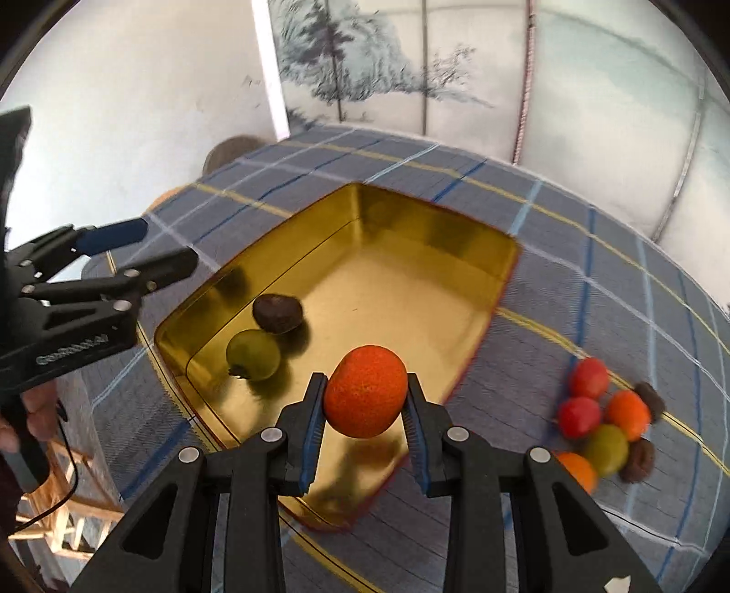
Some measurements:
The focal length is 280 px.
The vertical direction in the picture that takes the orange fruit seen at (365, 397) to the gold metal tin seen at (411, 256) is up.
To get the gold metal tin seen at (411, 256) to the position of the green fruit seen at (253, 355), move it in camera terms 11.3 cm left, 7.8 cm down and 8.9 cm back.
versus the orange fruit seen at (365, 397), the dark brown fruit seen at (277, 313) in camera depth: farther
